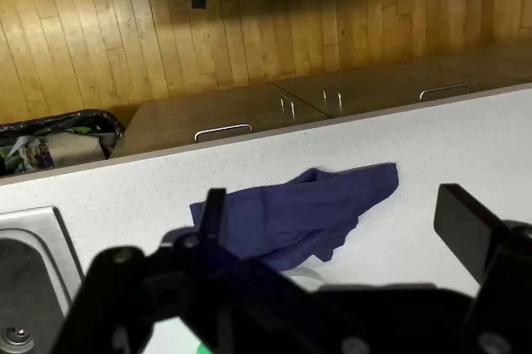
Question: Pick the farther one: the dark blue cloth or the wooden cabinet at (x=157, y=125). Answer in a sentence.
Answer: Between the dark blue cloth and the wooden cabinet at (x=157, y=125), the more distant from the lens is the wooden cabinet.

